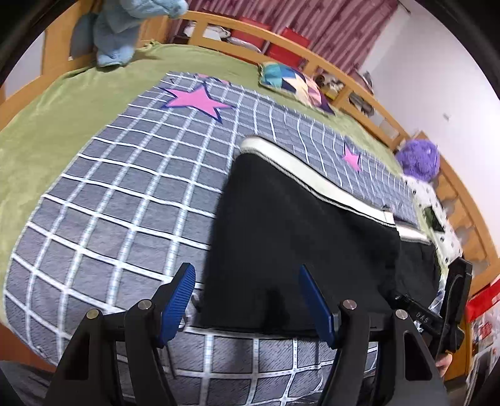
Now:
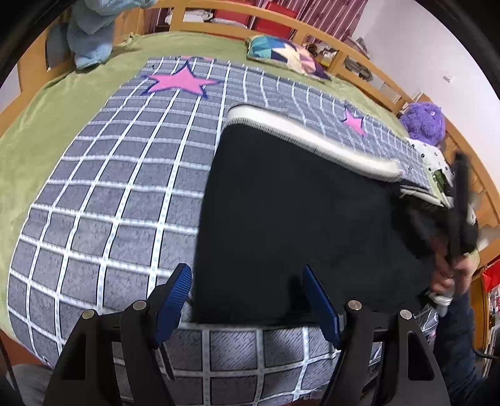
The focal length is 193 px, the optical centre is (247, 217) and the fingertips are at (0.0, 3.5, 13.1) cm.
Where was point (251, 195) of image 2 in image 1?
[259, 222]
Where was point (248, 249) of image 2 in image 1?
[254, 268]
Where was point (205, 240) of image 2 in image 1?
[215, 255]
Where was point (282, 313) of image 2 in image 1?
[278, 323]
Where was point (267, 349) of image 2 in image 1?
[262, 356]
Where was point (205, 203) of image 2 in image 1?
[216, 224]
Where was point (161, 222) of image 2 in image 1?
[176, 235]
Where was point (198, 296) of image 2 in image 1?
[205, 303]
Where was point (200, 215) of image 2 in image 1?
[212, 234]
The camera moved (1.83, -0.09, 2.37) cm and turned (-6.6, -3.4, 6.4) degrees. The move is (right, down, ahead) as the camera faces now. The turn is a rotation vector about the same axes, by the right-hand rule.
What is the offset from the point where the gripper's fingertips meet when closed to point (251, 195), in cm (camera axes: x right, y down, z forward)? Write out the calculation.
Match in image 1: (259, 222)
Lens distortion: small
With the camera's turn undone = (259, 222) rotated by (6.6, 3.4, -6.4) degrees = (270, 198)
Disparity in x = 270 - 251 = 19 px
Pixels from centre = 270 - 247 = 23 px
Depth = (focal length × move right - pixels from centre × move ahead) / disparity = (193 × 1.83 - 23 × 2.37) / 19 = (353.19 - 54.51) / 19 = 298.68 / 19 = 15.7 cm
Right of the camera = (x - centre x) × depth / focal length = (251 - 247) × 15.7 / 193 = 0.3 cm
Down from the camera = (y - centre y) × depth / focal length = (195 - 217) × 15.7 / 193 = -1.8 cm
Offset = (right, down, depth) - fingertips = (0.3, -1.8, 15.7) - (0.0, 3.5, 13.1) = (0.3, -5.3, 2.6) cm
Would closing now pinch that exact spot? no
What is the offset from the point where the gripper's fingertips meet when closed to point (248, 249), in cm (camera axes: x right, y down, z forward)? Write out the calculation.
Match in image 1: (254, 268)
Lens distortion: small
With the camera's turn undone = (254, 268) rotated by (6.6, 3.4, -6.4) degrees = (270, 243)
Disparity in x = 270 - 248 = 22 px
Pixels from centre = 270 - 247 = 23 px
Depth = (focal length × move right - pixels from centre × move ahead) / disparity = (193 × 1.83 - 23 × 2.37) / 22 = (353.19 - 54.51) / 22 = 298.68 / 22 = 13.6 cm
Right of the camera = (x - centre x) × depth / focal length = (248 - 247) × 13.6 / 193 = 0.1 cm
Down from the camera = (y - centre y) × depth / focal length = (249 - 217) × 13.6 / 193 = 2.3 cm
Offset = (right, down, depth) - fingertips = (0.1, 2.3, 13.6) - (0.0, 3.5, 13.1) = (0.1, -1.2, 0.5) cm
Would closing now pinch that exact spot? maybe
